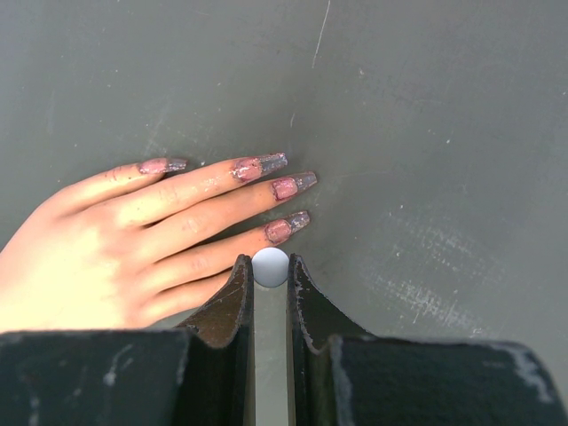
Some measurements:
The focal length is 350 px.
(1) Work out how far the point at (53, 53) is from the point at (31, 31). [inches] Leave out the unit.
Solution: 0.8
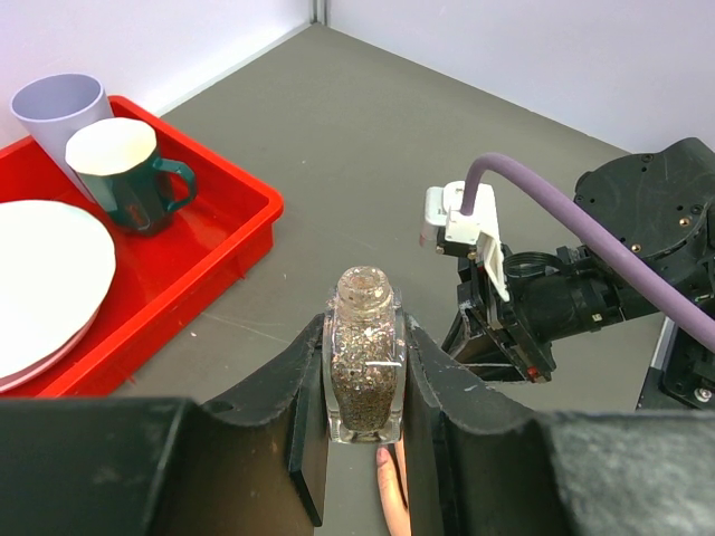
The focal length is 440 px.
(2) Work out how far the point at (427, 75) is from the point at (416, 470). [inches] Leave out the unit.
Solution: 29.9
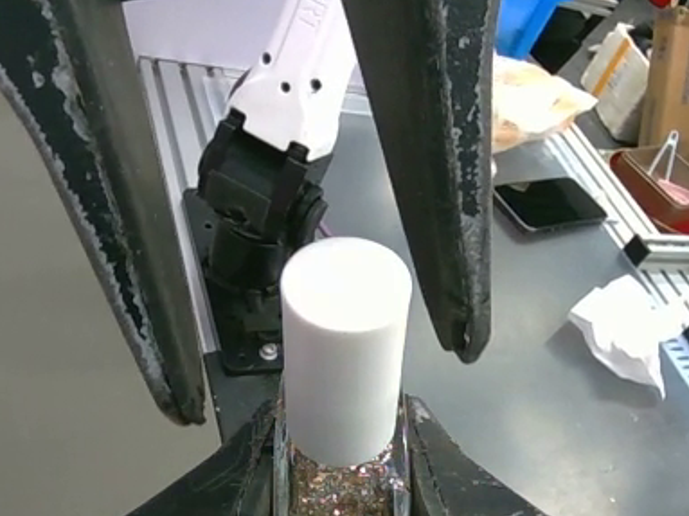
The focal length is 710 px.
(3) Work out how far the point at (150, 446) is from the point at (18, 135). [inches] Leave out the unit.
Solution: 12.9
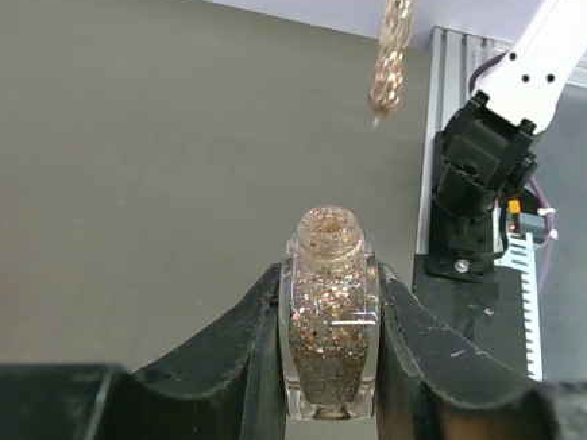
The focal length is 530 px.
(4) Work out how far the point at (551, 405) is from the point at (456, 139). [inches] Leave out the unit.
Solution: 18.0
